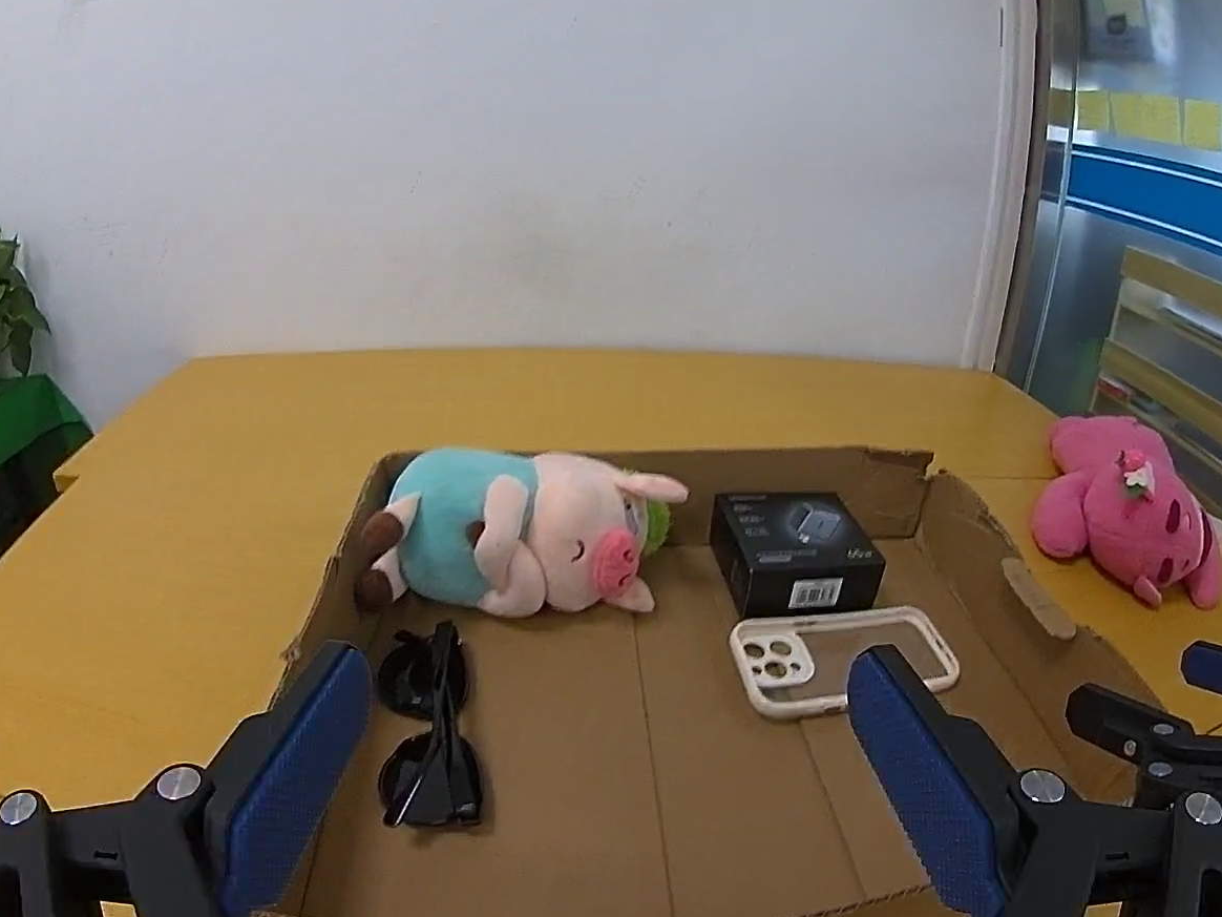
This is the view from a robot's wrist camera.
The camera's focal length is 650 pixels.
Query: Rotate the picture so its right edge becomes the top. Is the pink plush toy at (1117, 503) now below or above the plush pig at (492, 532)?
(1) below
(2) above
Result: 2
Query: Which of the image's two halves, left or right, should you print if you want the pink plush toy in the print?
(1) left
(2) right
Result: 2
